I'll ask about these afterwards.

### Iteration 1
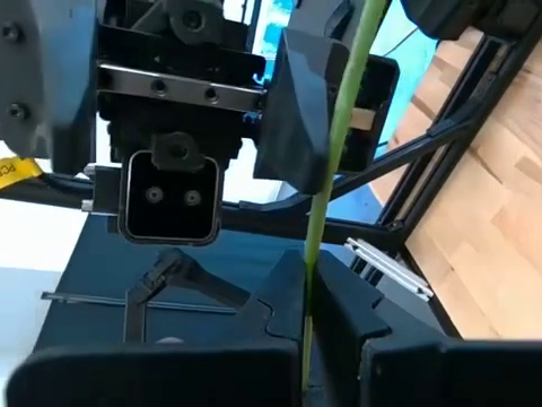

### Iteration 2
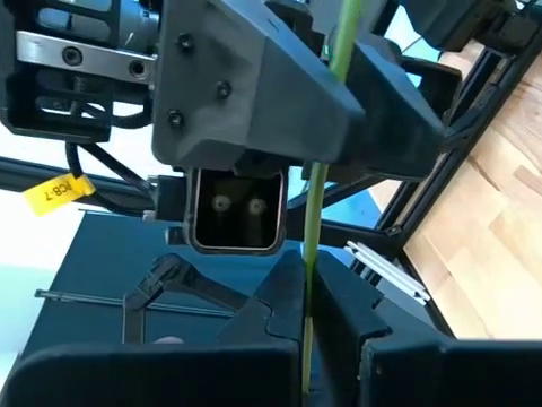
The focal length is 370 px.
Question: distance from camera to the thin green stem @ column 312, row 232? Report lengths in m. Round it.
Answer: 0.1

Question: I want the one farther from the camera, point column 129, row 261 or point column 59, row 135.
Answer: point column 129, row 261

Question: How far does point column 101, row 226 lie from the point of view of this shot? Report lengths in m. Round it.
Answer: 2.6

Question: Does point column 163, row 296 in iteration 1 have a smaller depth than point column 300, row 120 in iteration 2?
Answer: no

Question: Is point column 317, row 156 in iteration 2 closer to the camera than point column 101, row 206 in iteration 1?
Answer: yes

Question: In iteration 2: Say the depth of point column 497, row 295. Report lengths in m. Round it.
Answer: 0.4

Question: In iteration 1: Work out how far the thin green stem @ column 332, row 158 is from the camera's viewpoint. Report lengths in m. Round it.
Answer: 0.1

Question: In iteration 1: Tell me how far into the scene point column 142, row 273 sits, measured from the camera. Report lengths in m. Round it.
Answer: 2.4

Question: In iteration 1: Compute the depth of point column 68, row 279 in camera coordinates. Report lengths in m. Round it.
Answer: 2.2

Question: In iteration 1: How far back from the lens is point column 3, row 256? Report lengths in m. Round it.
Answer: 2.4

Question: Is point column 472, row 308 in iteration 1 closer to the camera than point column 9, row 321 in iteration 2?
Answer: yes

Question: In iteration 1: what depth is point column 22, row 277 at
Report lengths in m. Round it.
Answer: 2.5

